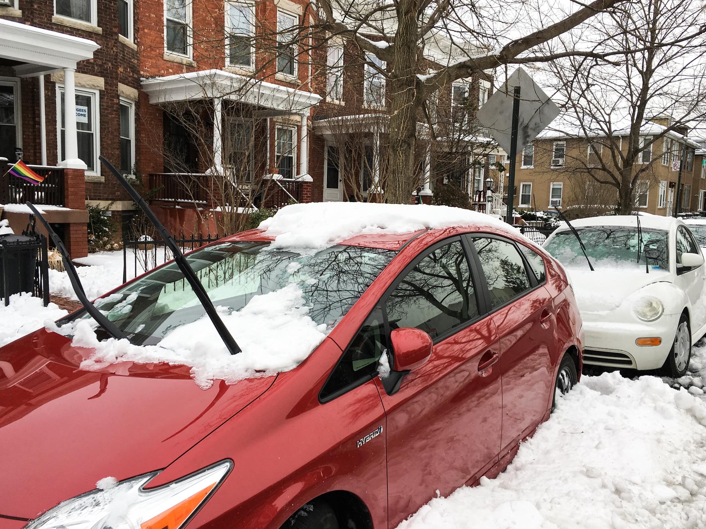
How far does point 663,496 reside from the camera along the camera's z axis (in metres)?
3.30

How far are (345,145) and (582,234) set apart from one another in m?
8.36

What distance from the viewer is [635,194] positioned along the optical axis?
86.0ft

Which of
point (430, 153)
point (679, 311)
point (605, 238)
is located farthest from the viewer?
point (430, 153)

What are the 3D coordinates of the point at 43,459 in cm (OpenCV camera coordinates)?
(-102, 65, 189)

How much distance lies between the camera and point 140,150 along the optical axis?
16.9 meters

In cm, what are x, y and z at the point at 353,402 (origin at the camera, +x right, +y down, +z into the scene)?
(0, 57, 235)

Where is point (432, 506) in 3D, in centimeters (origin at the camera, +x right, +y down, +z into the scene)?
(37, 113, 264)

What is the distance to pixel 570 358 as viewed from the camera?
14.5 ft

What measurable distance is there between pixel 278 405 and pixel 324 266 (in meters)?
1.01

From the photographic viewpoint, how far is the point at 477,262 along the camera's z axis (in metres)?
3.46

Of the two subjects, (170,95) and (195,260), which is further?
(170,95)

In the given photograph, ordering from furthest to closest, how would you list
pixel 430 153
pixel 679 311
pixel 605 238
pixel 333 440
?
pixel 430 153
pixel 605 238
pixel 679 311
pixel 333 440

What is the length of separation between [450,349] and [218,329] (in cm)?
121

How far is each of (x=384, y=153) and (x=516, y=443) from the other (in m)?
9.76

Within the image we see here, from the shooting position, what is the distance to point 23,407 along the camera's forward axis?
7.22 ft

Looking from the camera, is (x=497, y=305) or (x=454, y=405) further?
(x=497, y=305)

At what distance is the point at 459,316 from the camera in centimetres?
313

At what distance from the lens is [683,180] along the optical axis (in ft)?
165

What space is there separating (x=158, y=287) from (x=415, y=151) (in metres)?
10.1

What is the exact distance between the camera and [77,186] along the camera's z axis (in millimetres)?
12931

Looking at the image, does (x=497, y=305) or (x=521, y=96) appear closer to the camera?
(x=497, y=305)

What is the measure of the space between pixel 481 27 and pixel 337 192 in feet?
50.1
